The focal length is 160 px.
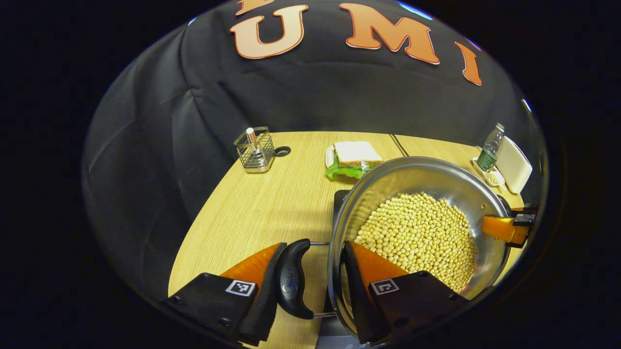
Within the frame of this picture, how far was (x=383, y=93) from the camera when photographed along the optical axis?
0.393 meters

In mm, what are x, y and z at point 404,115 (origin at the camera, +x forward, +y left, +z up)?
(440, -335, 243)

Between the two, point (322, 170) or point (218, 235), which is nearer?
point (218, 235)

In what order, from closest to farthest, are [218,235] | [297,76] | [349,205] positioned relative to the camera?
[349,205]
[218,235]
[297,76]

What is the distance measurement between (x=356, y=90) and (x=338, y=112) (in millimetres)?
112

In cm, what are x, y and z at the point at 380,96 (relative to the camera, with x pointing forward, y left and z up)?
(40.4, -22.7, 28.7)

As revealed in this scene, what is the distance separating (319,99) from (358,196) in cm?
44.2

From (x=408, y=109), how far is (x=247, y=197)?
59.7cm

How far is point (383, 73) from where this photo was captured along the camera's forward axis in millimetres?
333

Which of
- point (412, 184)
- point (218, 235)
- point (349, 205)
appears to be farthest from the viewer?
point (218, 235)

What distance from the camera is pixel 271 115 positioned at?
0.542 meters

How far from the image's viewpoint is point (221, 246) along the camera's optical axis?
0.257 meters

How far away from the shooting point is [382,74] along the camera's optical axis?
0.337 meters

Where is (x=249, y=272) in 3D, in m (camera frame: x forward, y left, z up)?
(0.084, 0.043, -0.078)

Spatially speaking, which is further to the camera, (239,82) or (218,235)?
(239,82)

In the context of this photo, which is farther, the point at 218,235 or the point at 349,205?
the point at 218,235

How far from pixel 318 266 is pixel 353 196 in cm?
16.9

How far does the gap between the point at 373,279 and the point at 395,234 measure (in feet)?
0.384

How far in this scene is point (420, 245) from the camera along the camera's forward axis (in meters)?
0.144

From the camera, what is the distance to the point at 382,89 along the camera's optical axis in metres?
0.380

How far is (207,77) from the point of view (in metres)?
0.393

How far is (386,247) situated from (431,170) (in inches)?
5.45

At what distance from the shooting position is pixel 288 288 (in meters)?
0.078
